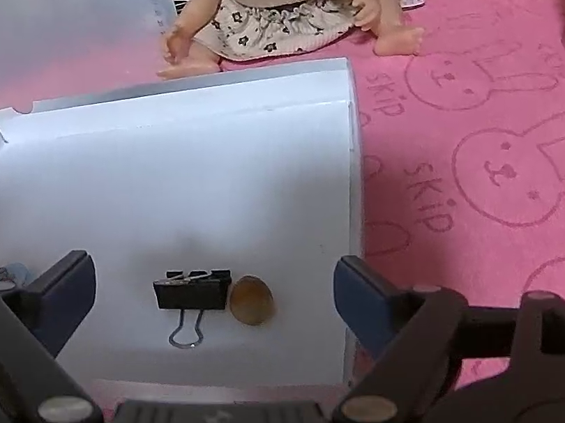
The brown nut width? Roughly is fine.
2 centimetres.

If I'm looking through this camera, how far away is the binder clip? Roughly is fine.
24 centimetres.

